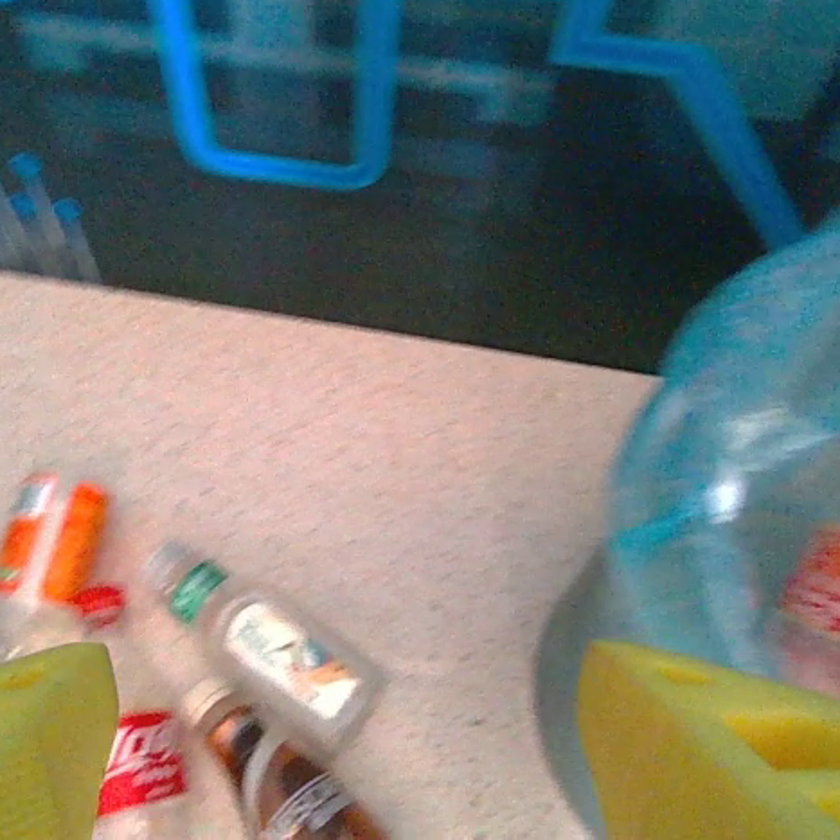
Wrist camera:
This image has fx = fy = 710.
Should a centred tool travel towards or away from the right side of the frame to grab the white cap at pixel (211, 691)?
away from
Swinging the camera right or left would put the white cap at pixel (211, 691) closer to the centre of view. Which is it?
left
